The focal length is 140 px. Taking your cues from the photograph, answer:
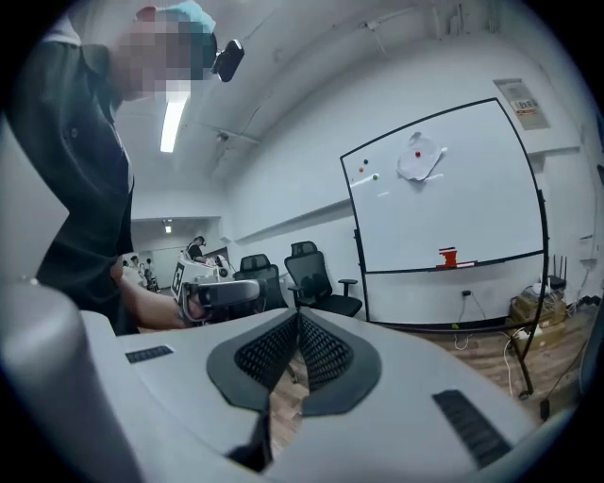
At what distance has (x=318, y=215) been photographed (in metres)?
1.753

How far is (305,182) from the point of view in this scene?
1.705 metres

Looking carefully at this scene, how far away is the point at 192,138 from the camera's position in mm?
1705

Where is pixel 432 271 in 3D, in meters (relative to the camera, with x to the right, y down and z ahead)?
(0.767, 0.180, 0.656)

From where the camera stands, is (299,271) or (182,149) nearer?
(299,271)

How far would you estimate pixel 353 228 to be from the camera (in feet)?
4.852

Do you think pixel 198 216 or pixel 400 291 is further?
pixel 198 216

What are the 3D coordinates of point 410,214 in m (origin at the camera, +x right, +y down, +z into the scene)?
(0.645, -0.157, 0.728)

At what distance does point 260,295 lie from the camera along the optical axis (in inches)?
6.76

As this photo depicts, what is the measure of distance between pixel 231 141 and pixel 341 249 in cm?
246.6

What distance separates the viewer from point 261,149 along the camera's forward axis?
2185 mm

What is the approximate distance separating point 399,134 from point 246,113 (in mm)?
2015

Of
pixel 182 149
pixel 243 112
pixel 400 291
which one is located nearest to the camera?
pixel 400 291

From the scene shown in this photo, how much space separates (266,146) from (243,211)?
4.346 ft

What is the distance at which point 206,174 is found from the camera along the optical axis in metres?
2.867

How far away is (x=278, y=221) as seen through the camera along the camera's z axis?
2073 millimetres

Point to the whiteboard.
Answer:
[462, 208]

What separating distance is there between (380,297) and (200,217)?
366.9cm
